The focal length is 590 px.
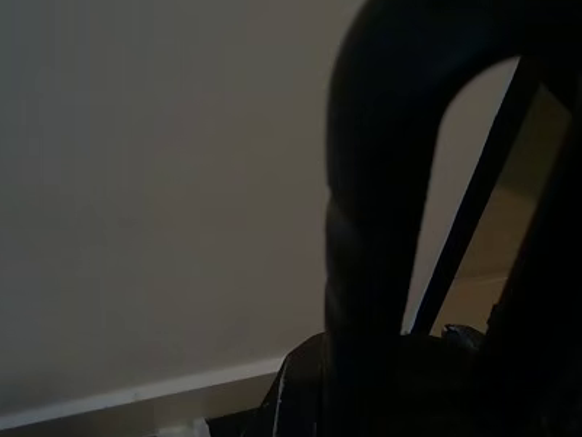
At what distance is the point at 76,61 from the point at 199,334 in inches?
13.42

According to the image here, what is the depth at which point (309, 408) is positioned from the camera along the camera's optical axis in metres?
0.073

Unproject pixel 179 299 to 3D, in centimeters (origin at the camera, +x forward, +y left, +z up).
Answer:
(59.9, 11.1, -8.2)

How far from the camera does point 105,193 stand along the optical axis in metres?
0.484

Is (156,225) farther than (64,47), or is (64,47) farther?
(156,225)

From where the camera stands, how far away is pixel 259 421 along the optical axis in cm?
7.4

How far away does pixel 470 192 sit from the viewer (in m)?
0.598

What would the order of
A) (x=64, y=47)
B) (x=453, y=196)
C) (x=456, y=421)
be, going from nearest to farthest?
1. (x=456, y=421)
2. (x=64, y=47)
3. (x=453, y=196)

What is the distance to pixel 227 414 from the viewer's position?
745 millimetres

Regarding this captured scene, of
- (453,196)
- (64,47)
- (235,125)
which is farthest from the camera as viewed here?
(453,196)

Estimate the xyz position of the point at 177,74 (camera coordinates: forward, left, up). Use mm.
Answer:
(429, 79, 101)

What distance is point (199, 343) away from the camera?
664 millimetres

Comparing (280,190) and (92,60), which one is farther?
(280,190)

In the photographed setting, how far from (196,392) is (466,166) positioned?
1.337 feet

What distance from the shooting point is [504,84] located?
1.667 feet

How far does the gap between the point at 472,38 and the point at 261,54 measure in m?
0.406

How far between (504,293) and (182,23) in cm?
38.4

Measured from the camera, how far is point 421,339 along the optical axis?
76 millimetres

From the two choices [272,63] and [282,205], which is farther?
[282,205]

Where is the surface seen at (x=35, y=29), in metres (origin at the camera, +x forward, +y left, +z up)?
(0.386, 0.158, 0.117)

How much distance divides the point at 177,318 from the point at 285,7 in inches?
13.55

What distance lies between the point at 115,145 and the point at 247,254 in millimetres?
174

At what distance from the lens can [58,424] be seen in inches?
26.58
